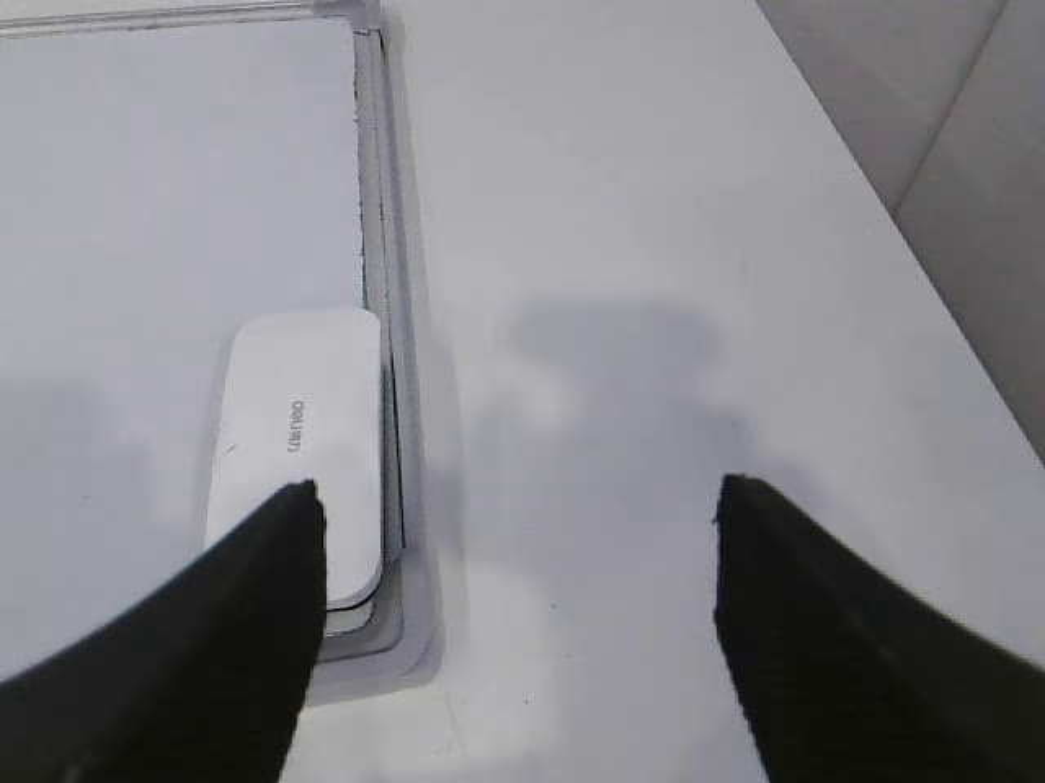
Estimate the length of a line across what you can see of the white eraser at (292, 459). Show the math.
Real size: about 6.1 cm
Edge pixels: (213, 459), (379, 459)
Size in the image = 379 - 213 = 166 px
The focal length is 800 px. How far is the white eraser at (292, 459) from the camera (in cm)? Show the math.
Depth = focal length * real size / size in the image = 800 * 6.1 / 166 = 29.4 cm
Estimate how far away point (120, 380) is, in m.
0.358
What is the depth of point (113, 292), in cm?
38.9
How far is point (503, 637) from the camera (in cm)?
30.4
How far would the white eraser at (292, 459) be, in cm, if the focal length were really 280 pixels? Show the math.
Depth = focal length * real size / size in the image = 280 * 6.1 / 166 = 10.3 cm
